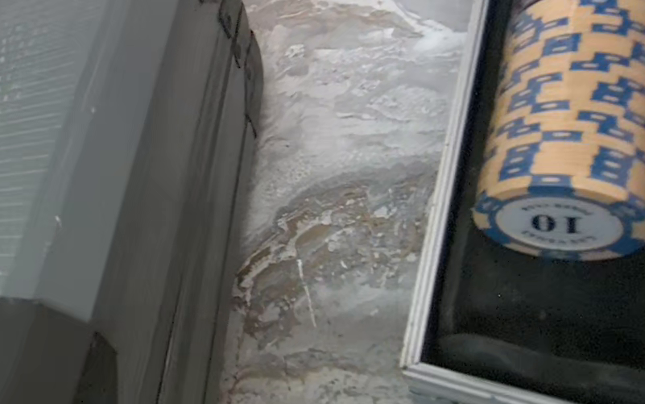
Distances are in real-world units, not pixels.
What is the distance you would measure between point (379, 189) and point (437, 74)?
57mm

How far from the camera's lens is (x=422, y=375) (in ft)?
0.556

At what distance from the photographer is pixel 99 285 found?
0.126 m

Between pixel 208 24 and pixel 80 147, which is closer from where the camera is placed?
pixel 80 147

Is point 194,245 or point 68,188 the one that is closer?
point 68,188

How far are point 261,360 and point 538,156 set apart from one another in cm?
10.9

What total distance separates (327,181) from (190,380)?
108mm

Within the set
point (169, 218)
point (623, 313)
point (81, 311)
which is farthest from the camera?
point (623, 313)

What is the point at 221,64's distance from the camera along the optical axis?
212mm

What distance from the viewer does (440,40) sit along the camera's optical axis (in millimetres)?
275

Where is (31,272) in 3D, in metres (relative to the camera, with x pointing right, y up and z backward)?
(-0.071, -0.017, -0.120)

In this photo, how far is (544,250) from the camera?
7.87 inches

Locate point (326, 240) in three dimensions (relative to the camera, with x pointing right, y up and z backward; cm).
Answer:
(-0.1, -1.5, -23.4)

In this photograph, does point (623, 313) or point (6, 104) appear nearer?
point (6, 104)

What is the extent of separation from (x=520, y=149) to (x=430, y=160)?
2.44 inches

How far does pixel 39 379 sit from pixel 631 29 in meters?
0.188

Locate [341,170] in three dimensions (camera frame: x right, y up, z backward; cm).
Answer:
(0.5, 1.3, -25.0)

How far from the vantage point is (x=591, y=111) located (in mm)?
183

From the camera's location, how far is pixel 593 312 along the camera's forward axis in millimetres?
192

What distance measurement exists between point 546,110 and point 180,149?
10.5cm

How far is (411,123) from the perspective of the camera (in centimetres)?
25.5

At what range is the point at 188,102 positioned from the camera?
0.182 m

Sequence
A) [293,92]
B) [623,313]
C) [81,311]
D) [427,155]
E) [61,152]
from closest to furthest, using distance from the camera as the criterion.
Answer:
[81,311] < [61,152] < [623,313] < [427,155] < [293,92]
